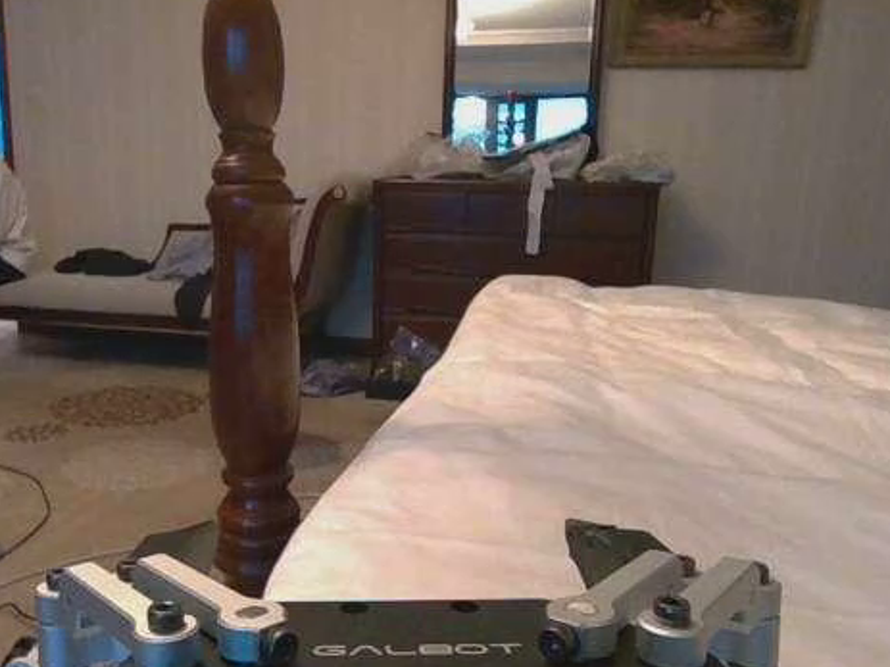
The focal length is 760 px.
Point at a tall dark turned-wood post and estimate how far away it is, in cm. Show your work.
Pixel: (254, 370)
Opposite edges: (217, 242), (288, 240)
Size in the image = √((288 − 217)² + (242 − 240)²) = 71 px
Actual size ≈ 7.3 cm
Distance from the camera = focal length × actual size / size in the image = 760 × 7.3 / 71 = 78.1 cm
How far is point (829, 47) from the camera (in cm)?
316.7
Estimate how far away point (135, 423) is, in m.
2.713
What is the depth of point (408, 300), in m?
3.327
